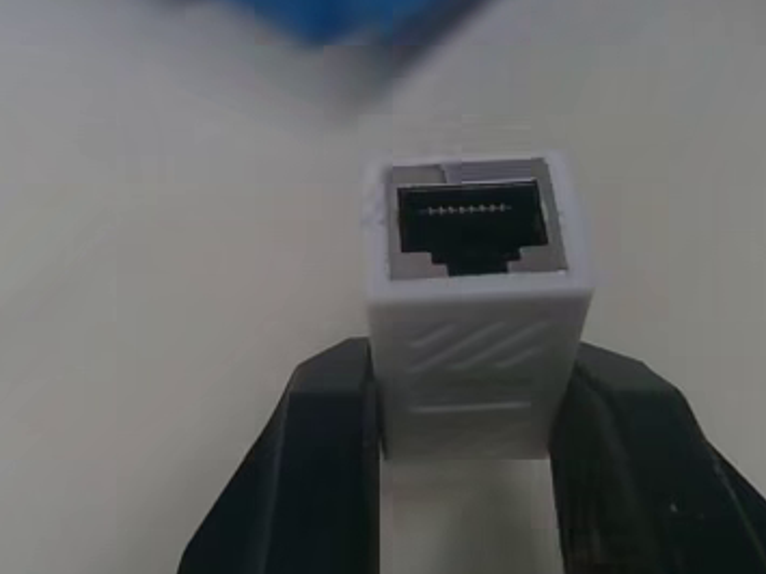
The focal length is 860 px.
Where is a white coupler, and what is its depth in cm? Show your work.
Pixel: (473, 320)
Opposite edges: (367, 310), (589, 305)
Span in the image = √((589 - 367)² + (310 - 305)²) = 222 px
Actual span ≈ 2.0 cm
Depth = focal length × actual span / span in the image = 860 × 2.0 / 222 = 7.7 cm
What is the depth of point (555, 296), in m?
0.078
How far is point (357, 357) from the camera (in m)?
0.090
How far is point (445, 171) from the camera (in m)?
0.083
